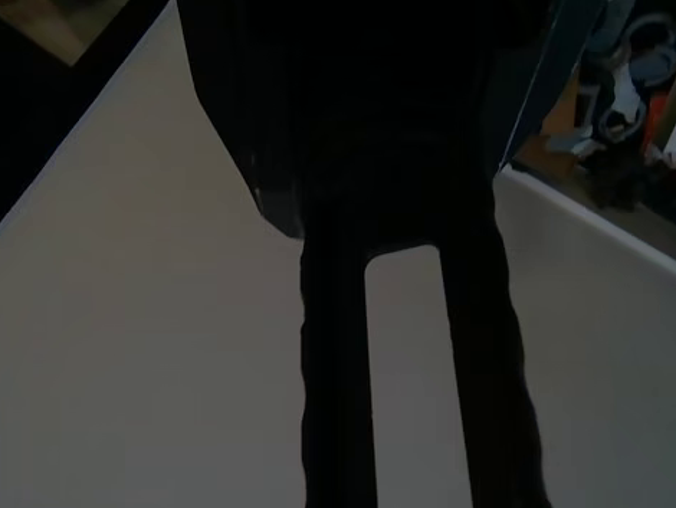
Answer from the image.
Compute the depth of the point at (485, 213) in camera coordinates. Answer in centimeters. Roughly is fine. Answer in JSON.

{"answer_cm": 7}

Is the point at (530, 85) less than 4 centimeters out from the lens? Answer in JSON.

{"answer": false}

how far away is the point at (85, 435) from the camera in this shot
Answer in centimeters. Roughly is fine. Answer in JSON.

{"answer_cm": 25}

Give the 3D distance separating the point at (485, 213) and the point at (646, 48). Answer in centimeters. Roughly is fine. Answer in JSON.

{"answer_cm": 47}

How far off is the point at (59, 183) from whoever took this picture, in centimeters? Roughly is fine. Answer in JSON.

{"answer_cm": 31}

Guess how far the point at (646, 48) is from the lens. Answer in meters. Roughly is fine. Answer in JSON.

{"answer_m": 0.46}

